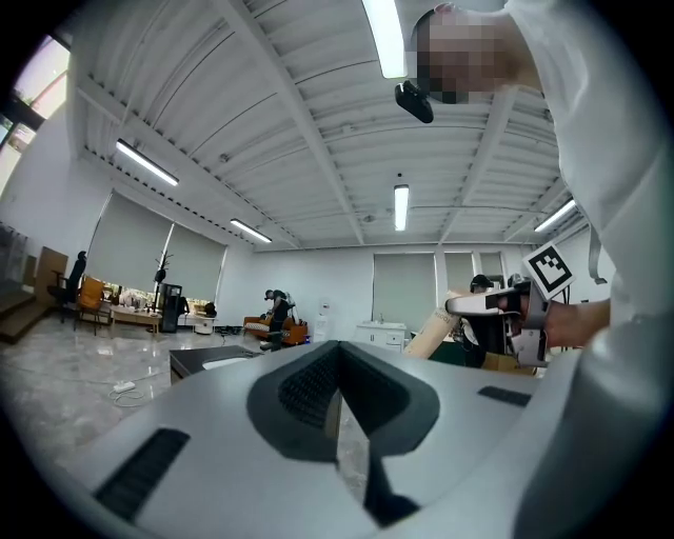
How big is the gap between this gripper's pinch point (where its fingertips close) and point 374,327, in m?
3.16

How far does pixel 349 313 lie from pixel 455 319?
12.164 ft

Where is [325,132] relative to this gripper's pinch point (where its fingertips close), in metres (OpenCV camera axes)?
(-0.135, -1.555, 1.323)

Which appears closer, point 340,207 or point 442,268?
point 340,207

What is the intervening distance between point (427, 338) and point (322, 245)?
13.820ft

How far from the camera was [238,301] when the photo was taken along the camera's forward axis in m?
4.59

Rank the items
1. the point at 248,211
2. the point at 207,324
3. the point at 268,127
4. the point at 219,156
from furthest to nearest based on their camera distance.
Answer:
the point at 207,324 → the point at 248,211 → the point at 219,156 → the point at 268,127

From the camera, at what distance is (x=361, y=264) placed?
4.02 metres

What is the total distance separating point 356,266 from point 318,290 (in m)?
1.17

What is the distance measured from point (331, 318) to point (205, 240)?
406.5cm

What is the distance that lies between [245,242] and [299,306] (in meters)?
2.91

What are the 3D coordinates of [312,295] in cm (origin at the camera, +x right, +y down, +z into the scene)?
(-67.2, 72.8, 416.1)

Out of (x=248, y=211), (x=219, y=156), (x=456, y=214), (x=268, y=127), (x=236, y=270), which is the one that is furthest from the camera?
(x=236, y=270)

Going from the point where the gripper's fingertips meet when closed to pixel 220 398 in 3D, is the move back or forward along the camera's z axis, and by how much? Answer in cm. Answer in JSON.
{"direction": "back", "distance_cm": 6.1}

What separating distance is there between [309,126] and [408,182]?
1.57 meters

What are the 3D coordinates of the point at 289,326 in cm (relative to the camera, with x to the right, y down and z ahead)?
(-123.4, 150.6, 382.4)

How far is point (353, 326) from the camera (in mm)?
3641

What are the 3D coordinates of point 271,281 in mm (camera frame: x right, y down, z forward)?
(-2037, 418, 4661)

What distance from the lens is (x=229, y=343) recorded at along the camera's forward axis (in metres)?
2.97

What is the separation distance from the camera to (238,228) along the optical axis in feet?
13.19

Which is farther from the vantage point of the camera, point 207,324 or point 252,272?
point 252,272

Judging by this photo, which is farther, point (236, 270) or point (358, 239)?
point (236, 270)

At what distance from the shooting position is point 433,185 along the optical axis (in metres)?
2.03

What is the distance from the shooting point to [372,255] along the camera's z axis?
13.182 ft

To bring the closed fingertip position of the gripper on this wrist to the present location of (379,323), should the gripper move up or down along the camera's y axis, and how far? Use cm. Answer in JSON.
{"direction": "down", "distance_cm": 113.8}

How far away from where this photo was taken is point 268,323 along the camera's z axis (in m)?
4.12

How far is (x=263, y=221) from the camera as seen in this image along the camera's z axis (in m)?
3.24
